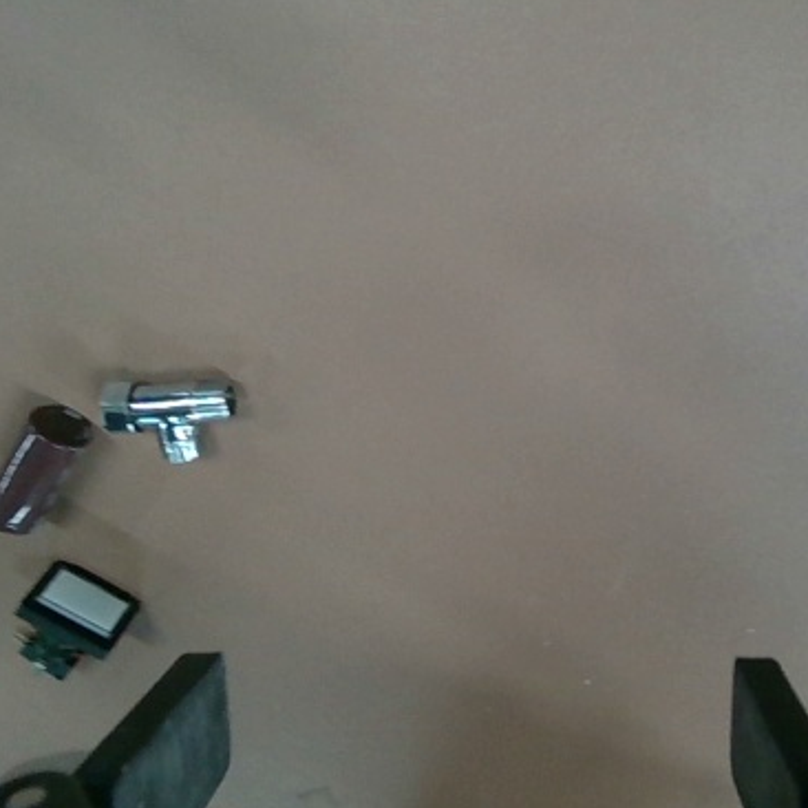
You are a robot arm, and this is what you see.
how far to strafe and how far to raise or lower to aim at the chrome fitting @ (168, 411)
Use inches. Left 6.3 inches / up 1.1 inches.
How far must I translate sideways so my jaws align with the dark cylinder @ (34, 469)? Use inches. Left 8.9 inches.
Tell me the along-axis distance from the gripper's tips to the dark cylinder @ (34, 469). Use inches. Roughly 9.3 inches.
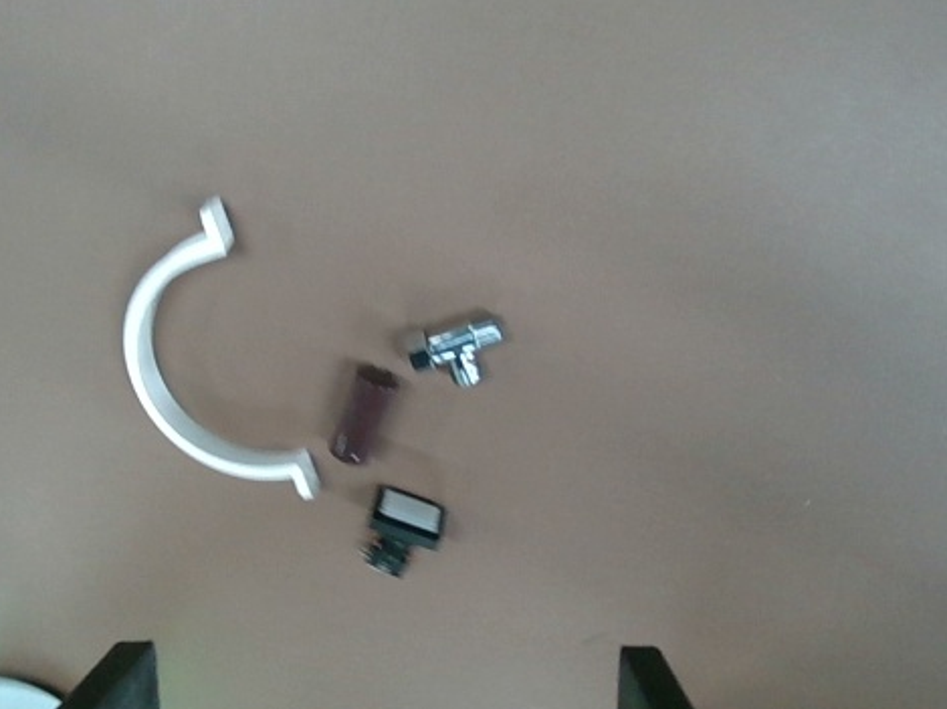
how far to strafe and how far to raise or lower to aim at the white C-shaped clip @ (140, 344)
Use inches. Left 7.0 inches / up 2.5 inches.
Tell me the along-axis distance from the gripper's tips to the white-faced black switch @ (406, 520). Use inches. Roughly 14.1 inches.
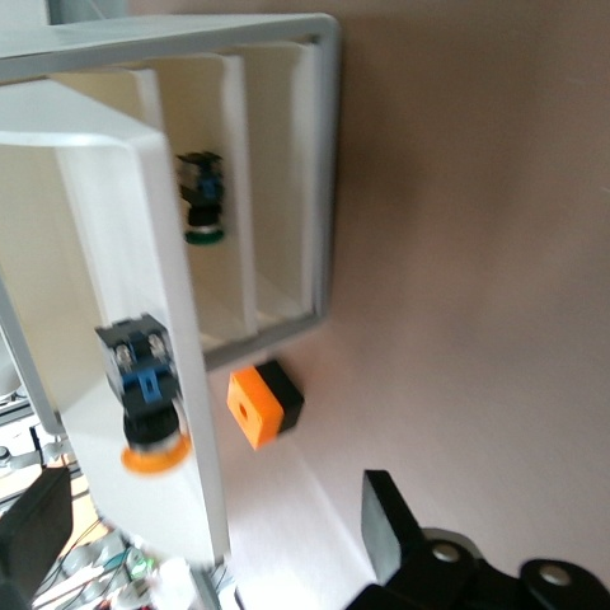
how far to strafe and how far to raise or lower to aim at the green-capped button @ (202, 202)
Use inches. Left 1.2 inches / up 5.2 inches.
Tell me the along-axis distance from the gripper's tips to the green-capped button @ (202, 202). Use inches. Roughly 11.0 inches.
